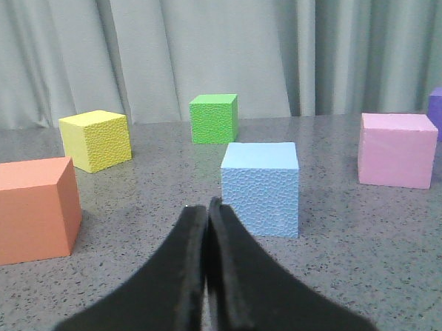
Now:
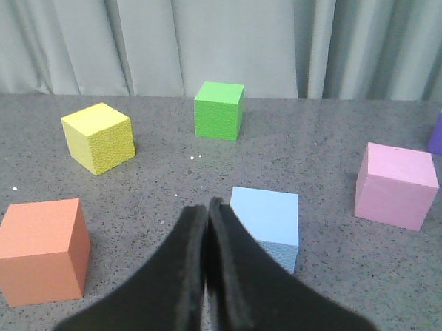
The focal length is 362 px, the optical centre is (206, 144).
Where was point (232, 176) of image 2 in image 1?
hidden
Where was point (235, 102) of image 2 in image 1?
[229, 102]
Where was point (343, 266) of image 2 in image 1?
[354, 217]
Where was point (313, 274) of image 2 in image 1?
[322, 224]
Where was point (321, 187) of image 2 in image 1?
[322, 167]
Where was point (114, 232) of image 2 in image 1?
[107, 208]
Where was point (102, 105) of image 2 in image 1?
[98, 111]
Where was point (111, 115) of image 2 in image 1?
[107, 115]
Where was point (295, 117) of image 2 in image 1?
[290, 127]
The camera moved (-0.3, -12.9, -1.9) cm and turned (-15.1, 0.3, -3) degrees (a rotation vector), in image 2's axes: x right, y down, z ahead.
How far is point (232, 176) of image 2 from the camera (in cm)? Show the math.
Same point in image 1: hidden, so can't triangulate
Depth by eye ≈ 45.3 cm
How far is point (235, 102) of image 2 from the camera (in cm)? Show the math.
Same point in image 1: (229, 102)
Lens distortion: small
Without the rotation = (229, 102) rotated by (15.1, -0.3, 3) degrees = (234, 1)
Disparity in y = 1 - 102 = -101 px
Pixels from centre = 1 - 144 = -143 px
Depth = (focal length * move down - pixels from centre * move ahead) / disparity = (362 * (-12.9) - (-143) * (-1.9)) / (-101) = (-4669.8 - 271.7) / (-101) = -4941.5 / (-101) = 48.9 cm
